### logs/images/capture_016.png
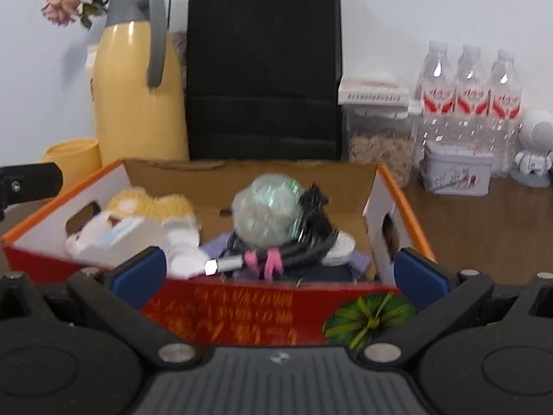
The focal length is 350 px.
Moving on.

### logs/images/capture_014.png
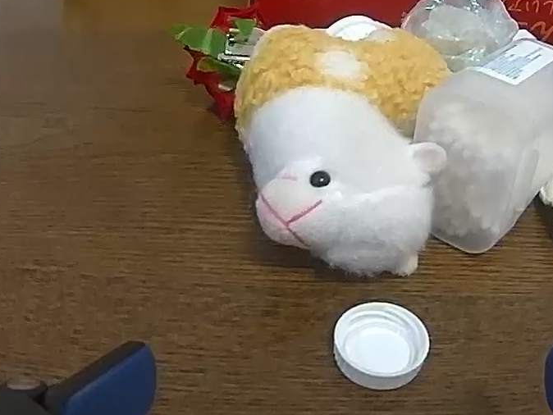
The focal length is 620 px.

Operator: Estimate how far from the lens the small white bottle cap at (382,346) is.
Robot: around 18.9 cm
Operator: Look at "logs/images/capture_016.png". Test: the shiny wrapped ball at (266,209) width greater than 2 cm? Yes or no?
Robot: yes
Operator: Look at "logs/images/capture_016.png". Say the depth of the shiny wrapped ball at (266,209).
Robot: around 25.3 cm
